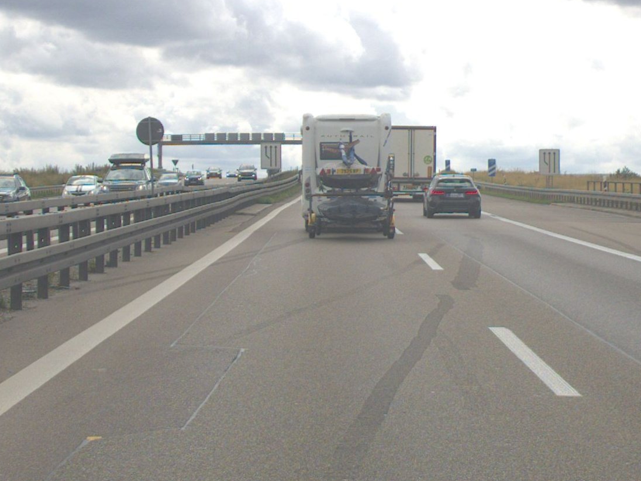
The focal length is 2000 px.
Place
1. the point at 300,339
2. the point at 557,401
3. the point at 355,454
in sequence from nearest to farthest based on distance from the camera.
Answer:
1. the point at 355,454
2. the point at 557,401
3. the point at 300,339

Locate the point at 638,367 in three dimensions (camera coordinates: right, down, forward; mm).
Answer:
(2481, 984, 15610)

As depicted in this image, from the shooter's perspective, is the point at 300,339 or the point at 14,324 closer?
the point at 300,339

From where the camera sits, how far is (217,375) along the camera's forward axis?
48.5 ft

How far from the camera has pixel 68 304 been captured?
74.0 ft

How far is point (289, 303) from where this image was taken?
22.8 metres

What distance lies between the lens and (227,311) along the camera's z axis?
21268mm

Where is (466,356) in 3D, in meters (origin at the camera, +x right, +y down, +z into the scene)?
(1.19, 0.94, 16.39)

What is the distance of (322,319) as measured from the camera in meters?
20.4

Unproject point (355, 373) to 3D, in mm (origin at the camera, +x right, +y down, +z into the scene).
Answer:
(265, 989, 15070)

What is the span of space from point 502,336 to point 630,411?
18.3 feet

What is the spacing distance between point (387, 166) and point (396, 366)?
85.6ft

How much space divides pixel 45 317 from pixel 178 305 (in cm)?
240

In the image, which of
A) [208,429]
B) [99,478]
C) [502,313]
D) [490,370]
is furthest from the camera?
[502,313]

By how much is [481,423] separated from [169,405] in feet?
7.24

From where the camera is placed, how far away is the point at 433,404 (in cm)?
1305

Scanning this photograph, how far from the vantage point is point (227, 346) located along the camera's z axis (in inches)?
673

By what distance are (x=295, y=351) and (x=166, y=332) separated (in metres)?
2.33

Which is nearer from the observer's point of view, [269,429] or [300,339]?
[269,429]

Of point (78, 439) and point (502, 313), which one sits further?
point (502, 313)

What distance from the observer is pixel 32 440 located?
448 inches

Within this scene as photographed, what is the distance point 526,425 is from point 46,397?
339 cm

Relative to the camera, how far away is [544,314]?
20931 mm
